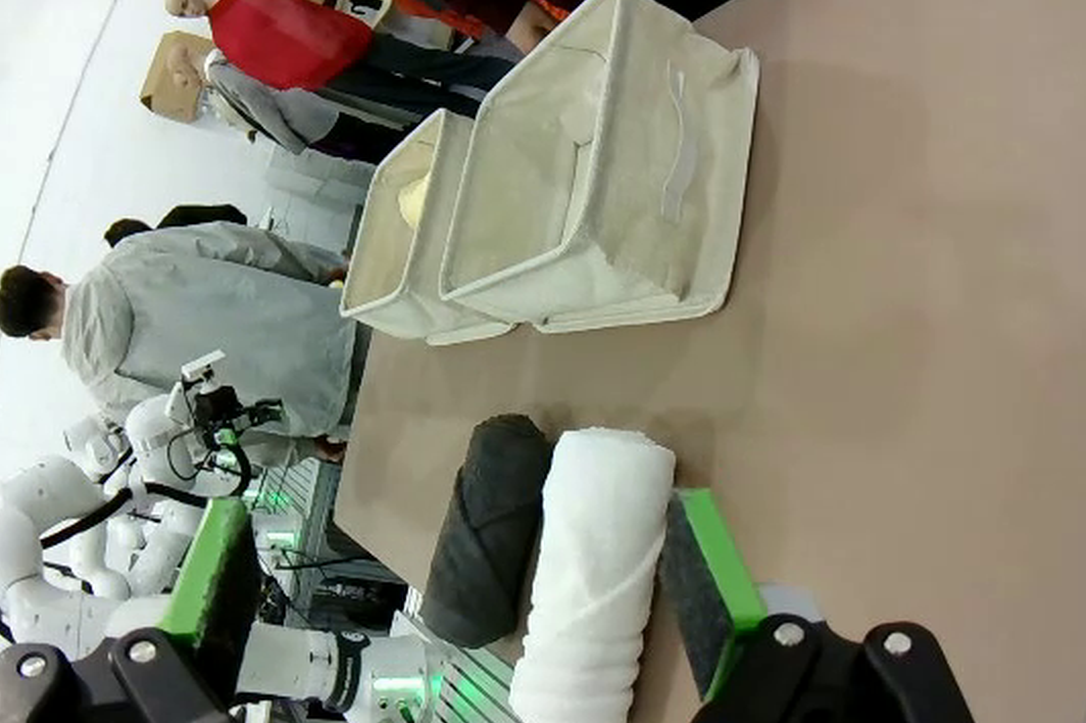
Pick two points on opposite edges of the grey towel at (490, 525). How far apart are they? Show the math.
Physical size ≈ 21.4 cm
Opposite edges: (461, 647), (517, 414)
Size in pixels = √((517 − 461)² + (647 − 414)²) = 240 px
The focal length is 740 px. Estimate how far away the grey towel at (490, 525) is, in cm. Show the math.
Distance = focal length × physical size ÷ size in pixels = 740 × 21.4 ÷ 240 = 66.0 cm
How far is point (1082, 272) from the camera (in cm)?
26.4
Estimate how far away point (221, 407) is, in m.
1.186
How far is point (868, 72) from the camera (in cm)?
42.3
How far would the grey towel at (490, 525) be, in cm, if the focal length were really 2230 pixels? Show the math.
Distance = focal length × physical size ÷ size in pixels = 2230 × 21.4 ÷ 240 = 198.8 cm
